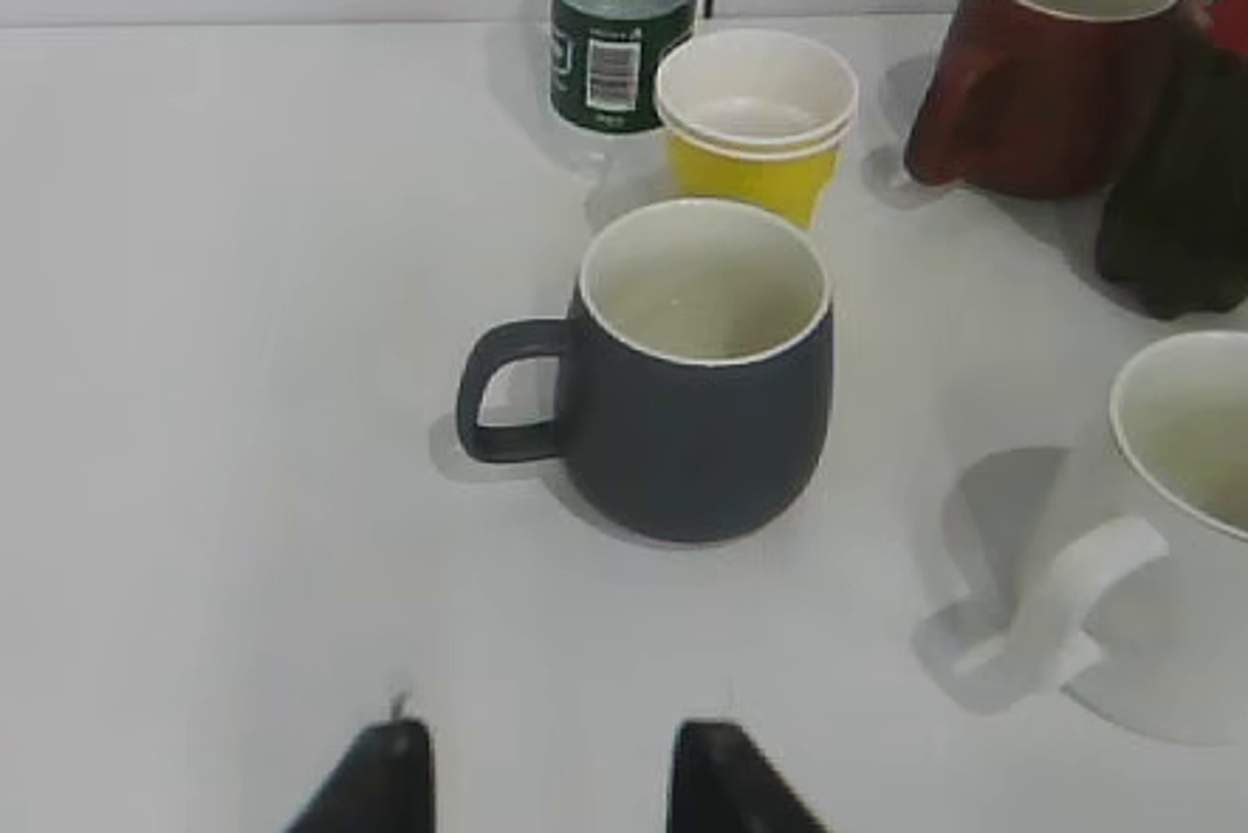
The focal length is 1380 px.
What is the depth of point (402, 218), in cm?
56.8
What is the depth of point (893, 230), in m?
0.562
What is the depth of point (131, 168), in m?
0.592
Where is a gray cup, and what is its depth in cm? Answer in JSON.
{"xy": [698, 374], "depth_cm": 38.8}
